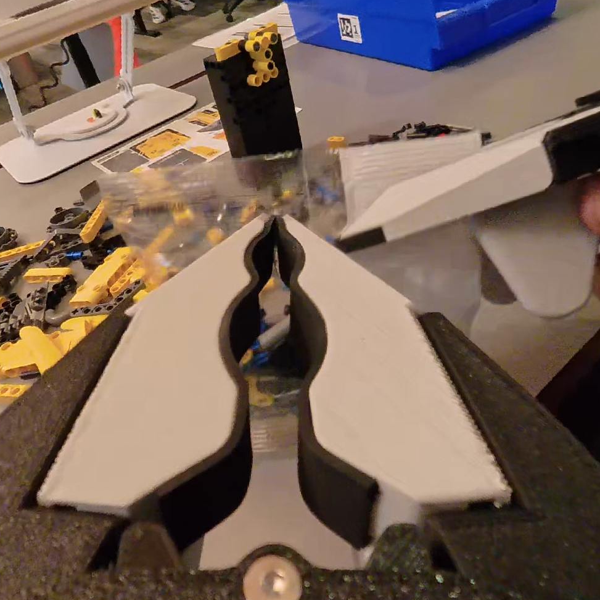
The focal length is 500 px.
> Work out whether the point at [262, 526] or the point at [285, 182] is the more distant one. Reply in plain English.
The point at [262, 526] is further away.
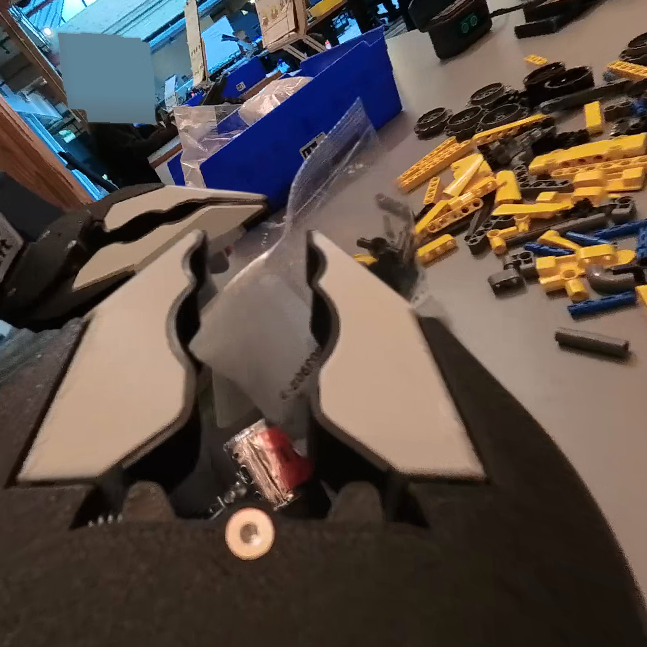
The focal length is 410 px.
> Work out whether the point at [318, 108] or the point at [112, 409] is the more distant one. Reply in plain English.
The point at [318, 108] is further away.
